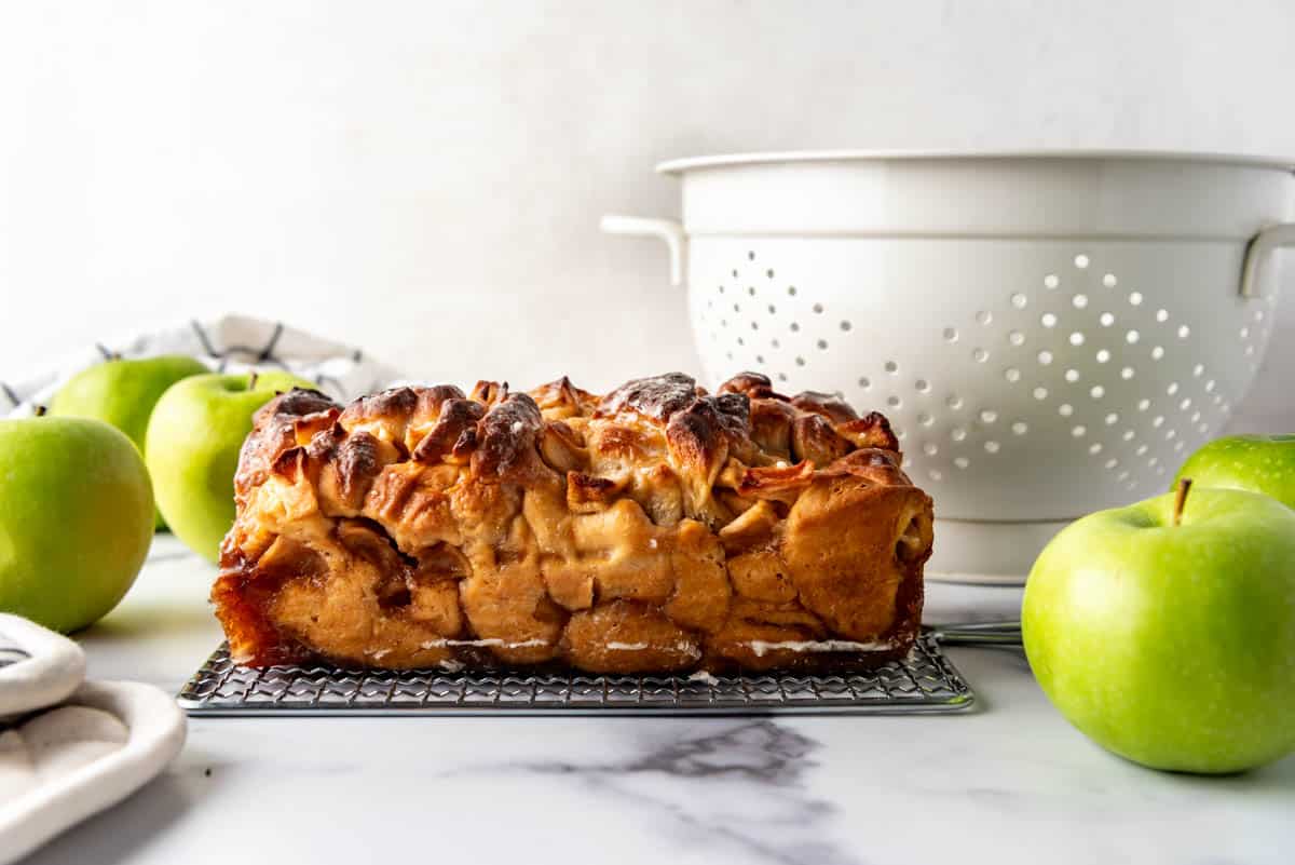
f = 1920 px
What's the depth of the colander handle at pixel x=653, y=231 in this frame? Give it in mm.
793 millimeters.
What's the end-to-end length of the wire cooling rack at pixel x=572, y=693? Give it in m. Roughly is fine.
0.25 meters.
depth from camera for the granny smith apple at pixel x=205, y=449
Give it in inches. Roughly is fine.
29 inches.
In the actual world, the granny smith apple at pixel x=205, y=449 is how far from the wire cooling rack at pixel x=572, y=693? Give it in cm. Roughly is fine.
21 centimeters.
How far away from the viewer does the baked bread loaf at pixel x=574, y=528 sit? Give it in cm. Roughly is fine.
61 centimeters.
